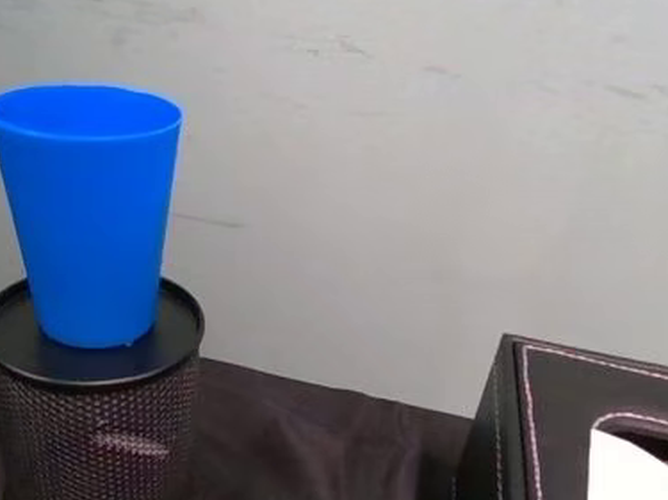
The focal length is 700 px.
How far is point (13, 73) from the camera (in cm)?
65.8
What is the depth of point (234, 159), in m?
0.66
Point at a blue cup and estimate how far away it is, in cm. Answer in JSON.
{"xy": [86, 152], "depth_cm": 20.6}
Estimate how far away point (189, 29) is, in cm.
60.6
